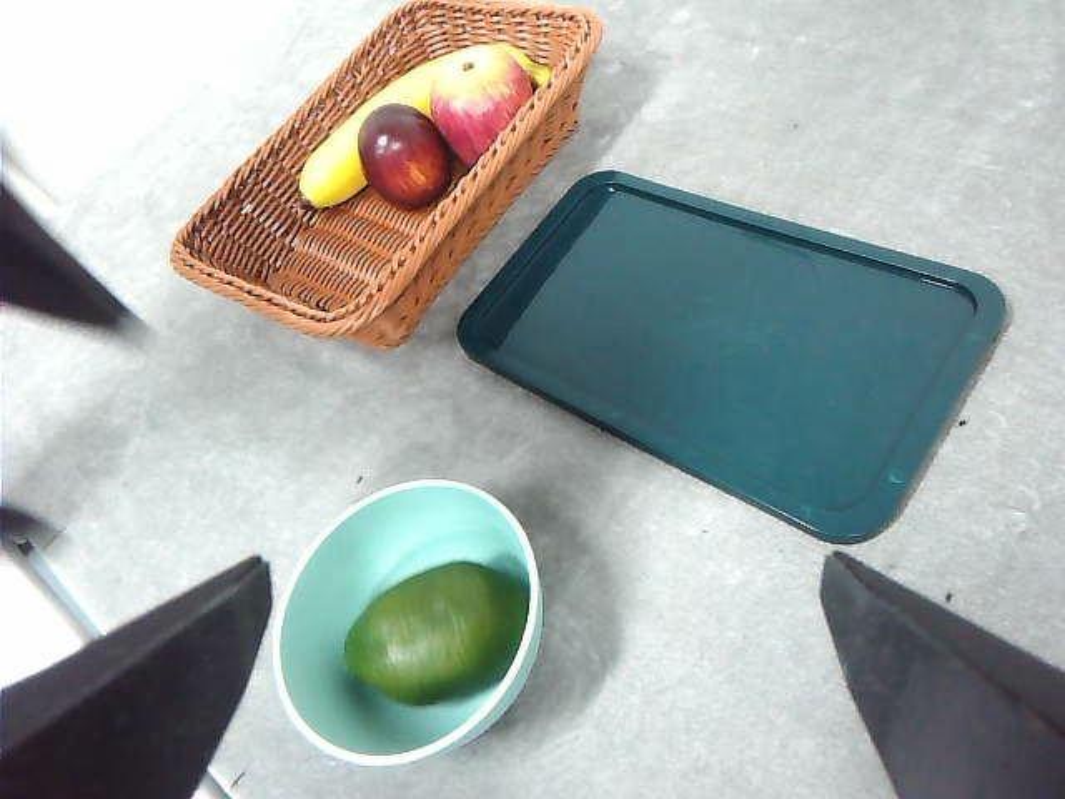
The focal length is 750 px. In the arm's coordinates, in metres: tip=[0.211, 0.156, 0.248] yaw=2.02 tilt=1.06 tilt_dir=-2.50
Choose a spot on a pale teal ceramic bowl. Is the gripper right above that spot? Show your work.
Pale teal ceramic bowl: pixel (501, 568)
Where the gripper would land: below the picture
Error right in the picture ≈ -0.087 m
Error up in the picture ≈ 0.100 m
Picture right, in the arm's axes = (cos(yaw), sin(yaw)) = (cos(2.02), sin(2.02)) = (-0.434, 0.901)
Picture up, in the arm's axes = (-sin(yaw), cos(yaw)) = (-0.901, -0.434)
Move = error right · picture right + error up · picture up = -0.087 · (-0.434, 0.901) + 0.100 · (-0.901, -0.434) = (-0.052, -0.122) m
Goal = tip + move = (0.211, 0.156) + (-0.052, -0.122) = (0.159, 0.034) m
Length of the move = √((-0.052)² + (-0.122)²) = 0.133 m
Lined up (within 0.02 m)? 0.133 ≥ 0.02, so no
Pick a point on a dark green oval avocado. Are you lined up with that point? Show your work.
Dark green oval avocado: pixel (436, 630)
Where the gripper would land: below the picture
Error right in the picture ≈ -0.102 m
Error up in the picture ≈ 0.060 m
Picture right, in the arm's axes = (cos(yaw), sin(yaw)) = (cos(2.02), sin(2.02)) = (-0.434, 0.901)
Picture up, in the arm's axes = (-sin(yaw), cos(yaw)) = (-0.901, -0.434)
Move = error right · picture right + error up · picture up = -0.102 · (-0.434, 0.901) + 0.060 · (-0.901, -0.434) = (-0.010, -0.118) m
Goal = tip + move = (0.211, 0.156) + (-0.010, -0.118) = (0.201, 0.038) m
Length of the move = √((-0.010)² + (-0.118)²) = 0.118 m
Lined up (within 0.02 m)? 0.118 ≥ 0.02, so no
